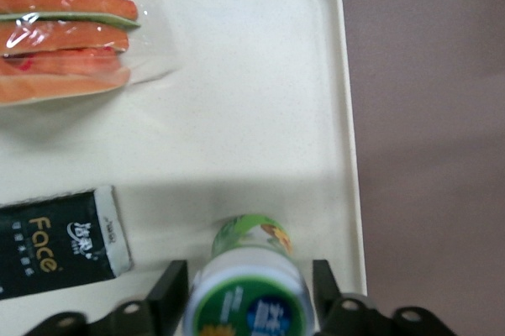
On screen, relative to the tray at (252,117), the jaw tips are lower.
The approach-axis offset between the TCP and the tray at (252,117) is 6 cm.
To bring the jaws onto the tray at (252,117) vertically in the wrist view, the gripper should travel 7 cm up.
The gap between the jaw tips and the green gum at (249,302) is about 3 cm.
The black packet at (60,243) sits 18 cm from the camera.
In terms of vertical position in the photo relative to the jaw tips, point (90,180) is further up.
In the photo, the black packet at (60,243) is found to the left of the gripper.
